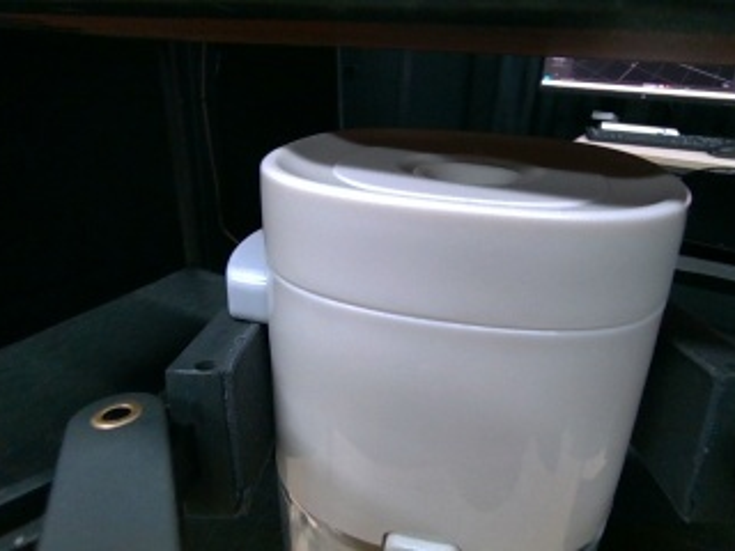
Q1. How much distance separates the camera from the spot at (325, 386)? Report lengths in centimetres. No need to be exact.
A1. Around 7 cm.

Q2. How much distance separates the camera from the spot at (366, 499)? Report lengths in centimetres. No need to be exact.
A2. Around 7 cm.

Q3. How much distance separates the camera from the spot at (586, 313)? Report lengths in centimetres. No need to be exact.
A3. Around 6 cm.

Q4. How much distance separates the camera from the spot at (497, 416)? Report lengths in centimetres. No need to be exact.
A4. Around 6 cm.

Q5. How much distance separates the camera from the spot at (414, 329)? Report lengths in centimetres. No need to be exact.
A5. Around 6 cm.

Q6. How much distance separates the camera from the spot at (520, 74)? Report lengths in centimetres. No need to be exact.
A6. Around 157 cm.

